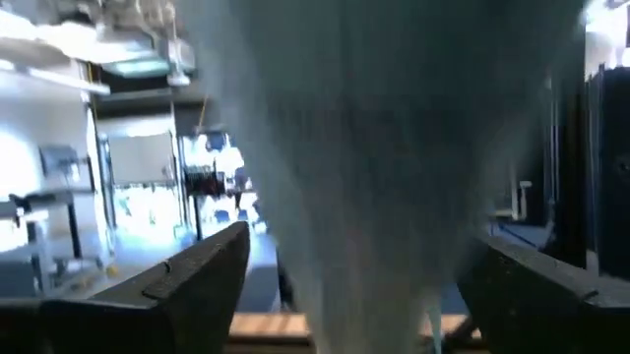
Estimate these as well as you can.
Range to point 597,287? Approximately 0.06m.
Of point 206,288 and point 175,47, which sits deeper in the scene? That would be point 175,47.
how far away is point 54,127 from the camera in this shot About 3.48m.
